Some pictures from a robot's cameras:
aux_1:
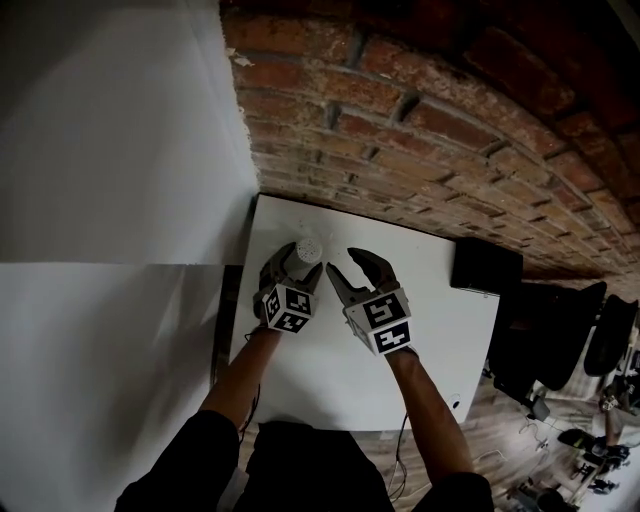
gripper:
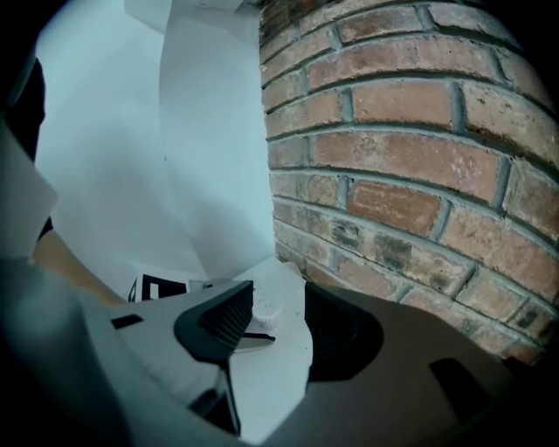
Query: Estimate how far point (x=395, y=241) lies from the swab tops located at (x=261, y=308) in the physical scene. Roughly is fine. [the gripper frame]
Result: Approximately 25 cm.
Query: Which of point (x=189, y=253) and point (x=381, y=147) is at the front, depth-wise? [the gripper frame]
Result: point (x=381, y=147)
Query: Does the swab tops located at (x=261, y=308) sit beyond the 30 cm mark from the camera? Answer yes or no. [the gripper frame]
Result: no
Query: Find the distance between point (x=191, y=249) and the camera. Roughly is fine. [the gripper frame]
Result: Close to 24 cm.
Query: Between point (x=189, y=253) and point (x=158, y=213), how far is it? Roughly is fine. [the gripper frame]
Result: About 10 cm apart.
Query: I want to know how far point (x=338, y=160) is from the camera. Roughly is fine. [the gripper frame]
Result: 15 cm from the camera.
